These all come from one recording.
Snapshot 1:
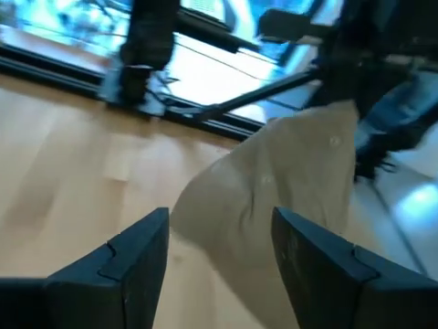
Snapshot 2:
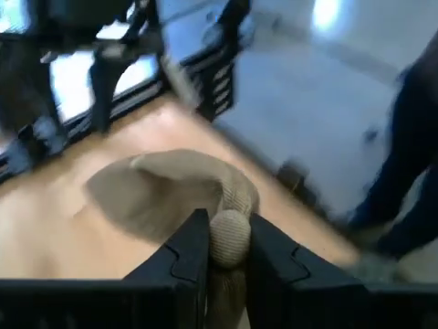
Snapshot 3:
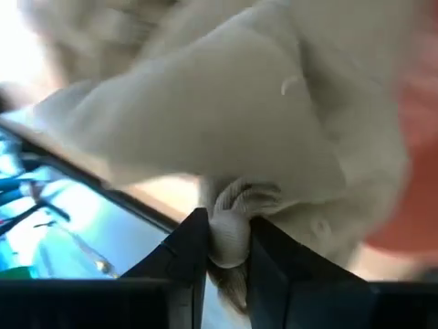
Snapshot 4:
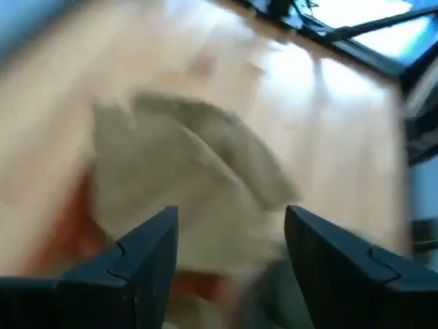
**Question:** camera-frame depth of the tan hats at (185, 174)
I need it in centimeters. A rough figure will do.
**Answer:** 27 cm

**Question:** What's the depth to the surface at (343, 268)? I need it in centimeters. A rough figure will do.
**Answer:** 7 cm

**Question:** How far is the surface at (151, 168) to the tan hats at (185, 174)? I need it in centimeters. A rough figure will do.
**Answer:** 3 cm

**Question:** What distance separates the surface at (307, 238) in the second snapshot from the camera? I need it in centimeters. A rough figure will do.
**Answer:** 54 cm

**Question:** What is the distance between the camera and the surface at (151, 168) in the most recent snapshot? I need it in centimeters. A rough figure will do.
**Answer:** 28 cm

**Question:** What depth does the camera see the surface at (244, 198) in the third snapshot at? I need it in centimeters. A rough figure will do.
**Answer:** 10 cm

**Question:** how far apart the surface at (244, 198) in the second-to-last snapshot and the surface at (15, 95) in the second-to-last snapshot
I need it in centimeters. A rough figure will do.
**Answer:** 61 cm

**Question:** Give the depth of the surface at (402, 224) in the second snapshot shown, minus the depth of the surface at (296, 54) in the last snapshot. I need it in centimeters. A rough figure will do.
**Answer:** 43 cm

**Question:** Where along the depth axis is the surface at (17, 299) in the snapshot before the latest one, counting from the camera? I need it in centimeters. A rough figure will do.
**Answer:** 3 cm

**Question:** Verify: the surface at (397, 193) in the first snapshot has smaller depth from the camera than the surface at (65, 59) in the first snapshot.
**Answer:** No

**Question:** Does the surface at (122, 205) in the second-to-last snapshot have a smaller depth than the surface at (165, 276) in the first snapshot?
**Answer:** No

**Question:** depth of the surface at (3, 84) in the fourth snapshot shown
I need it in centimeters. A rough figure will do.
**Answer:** 43 cm

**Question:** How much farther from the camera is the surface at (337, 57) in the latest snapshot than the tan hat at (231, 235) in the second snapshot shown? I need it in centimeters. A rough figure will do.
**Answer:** 66 cm

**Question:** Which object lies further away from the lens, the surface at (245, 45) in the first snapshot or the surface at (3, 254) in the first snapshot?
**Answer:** The surface at (245, 45) in the first snapshot

